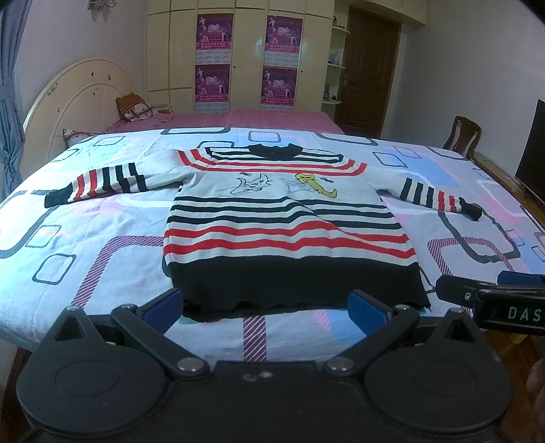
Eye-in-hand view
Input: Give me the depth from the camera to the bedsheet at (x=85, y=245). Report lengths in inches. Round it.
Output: About 14 in.
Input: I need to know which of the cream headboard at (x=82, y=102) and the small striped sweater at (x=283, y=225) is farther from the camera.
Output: My answer is the cream headboard.
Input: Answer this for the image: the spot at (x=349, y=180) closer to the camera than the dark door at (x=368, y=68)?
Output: yes
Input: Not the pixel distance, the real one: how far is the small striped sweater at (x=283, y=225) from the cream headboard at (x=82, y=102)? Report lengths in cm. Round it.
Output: approx 157 cm
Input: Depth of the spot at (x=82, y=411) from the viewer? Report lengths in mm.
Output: It's roughly 36 mm from the lens.
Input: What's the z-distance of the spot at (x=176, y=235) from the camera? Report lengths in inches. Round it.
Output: The camera is 15 in from the spot at (x=176, y=235).
